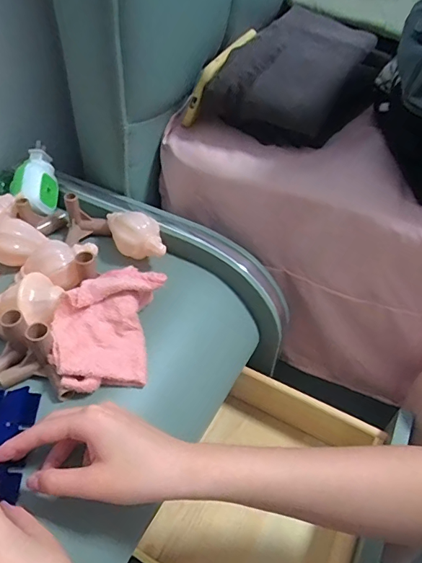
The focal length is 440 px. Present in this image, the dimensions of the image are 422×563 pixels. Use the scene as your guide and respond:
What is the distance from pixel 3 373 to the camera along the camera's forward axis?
372 millimetres

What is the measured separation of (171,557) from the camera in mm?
476

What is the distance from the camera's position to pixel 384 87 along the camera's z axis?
0.55 meters

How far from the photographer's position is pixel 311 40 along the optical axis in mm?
534

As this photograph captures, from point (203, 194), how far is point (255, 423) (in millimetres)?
305

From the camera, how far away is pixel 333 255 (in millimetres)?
493

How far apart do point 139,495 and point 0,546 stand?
85 millimetres

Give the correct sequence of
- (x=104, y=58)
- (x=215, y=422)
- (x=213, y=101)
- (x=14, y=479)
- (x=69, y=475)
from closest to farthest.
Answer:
(x=69, y=475), (x=14, y=479), (x=104, y=58), (x=213, y=101), (x=215, y=422)

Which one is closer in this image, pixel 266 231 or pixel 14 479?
pixel 14 479

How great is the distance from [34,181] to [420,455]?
18.83 inches

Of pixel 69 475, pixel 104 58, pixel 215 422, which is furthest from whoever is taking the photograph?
pixel 215 422

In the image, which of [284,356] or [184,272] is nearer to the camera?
[184,272]

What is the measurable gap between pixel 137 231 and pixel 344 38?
35.7cm

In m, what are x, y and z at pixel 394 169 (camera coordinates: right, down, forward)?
(0.194, -0.119, 0.464)

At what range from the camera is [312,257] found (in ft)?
1.66

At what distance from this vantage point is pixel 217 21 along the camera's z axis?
1.864 ft

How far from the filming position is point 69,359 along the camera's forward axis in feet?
1.22

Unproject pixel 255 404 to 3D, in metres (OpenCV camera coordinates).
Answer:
(0.060, 0.165, 0.578)

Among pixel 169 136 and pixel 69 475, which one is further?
pixel 169 136

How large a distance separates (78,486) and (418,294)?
1.272 ft

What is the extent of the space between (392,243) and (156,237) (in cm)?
24.9

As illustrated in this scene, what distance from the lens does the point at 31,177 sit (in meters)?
0.51

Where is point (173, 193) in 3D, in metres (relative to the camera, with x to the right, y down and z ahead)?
(-0.048, -0.113, 0.565)
